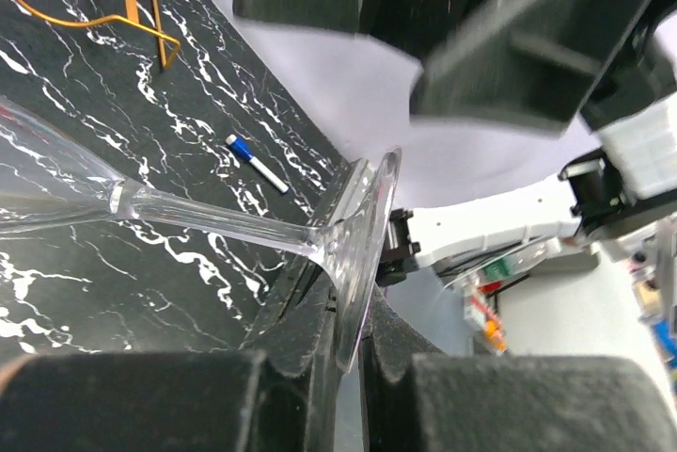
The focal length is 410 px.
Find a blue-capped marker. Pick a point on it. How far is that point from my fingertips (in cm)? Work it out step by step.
Where the fingertips would meet: pixel (347, 278), depth: about 14.9 cm
Blue-capped marker: pixel (237, 146), depth: about 53.8 cm
Ahead = object depth - fingertip depth = 53.8 - 14.9 = 38.9 cm
Right of the fingertips: about -15.2 cm
Down from the fingertips: about -12.8 cm
Total distance = sqrt(ahead^2 + right^2 + down^2) = sqrt(38.9^2 + (-15.2)^2 + (-12.8)^2) = 43.7 cm
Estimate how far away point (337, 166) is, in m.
0.729
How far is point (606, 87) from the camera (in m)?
0.273
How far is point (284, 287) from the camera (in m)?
0.524
